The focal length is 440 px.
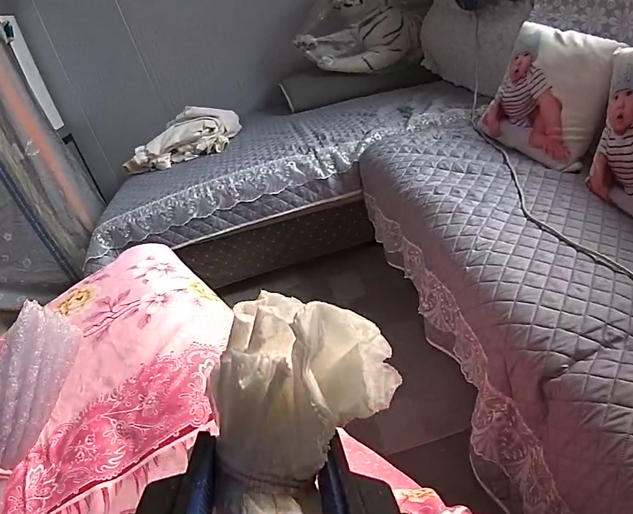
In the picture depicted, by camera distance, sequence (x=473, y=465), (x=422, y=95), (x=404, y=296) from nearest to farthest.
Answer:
1. (x=473, y=465)
2. (x=404, y=296)
3. (x=422, y=95)

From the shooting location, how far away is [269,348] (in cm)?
10.5

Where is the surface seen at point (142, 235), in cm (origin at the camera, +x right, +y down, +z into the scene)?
(-57.1, -8.5, 138.7)

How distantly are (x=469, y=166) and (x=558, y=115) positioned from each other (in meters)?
0.27

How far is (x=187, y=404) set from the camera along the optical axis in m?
0.39

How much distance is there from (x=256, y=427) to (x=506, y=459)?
0.62 m

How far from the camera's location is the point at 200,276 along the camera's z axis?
1528 millimetres

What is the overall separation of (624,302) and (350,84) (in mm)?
1642

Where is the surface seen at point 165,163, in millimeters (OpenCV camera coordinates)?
(-608, -403, 1726)

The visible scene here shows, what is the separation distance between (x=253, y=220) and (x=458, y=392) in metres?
0.82

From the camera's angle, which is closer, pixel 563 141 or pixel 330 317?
pixel 330 317

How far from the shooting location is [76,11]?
1.76m

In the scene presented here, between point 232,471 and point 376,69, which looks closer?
point 232,471

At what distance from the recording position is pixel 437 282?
83.2 centimetres

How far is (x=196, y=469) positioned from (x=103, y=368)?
0.46m

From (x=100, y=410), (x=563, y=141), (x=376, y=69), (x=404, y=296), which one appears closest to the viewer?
(x=100, y=410)

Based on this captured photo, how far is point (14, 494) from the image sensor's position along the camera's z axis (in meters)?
0.34

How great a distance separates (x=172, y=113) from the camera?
213.2 cm

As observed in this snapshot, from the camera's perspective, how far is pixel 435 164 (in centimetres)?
103.4

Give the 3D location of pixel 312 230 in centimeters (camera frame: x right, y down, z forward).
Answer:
(-1.4, -9.1, 149.3)

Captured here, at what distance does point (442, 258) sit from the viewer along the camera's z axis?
0.79 m

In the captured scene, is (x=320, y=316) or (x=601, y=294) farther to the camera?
(x=601, y=294)

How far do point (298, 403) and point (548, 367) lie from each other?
51.8 centimetres
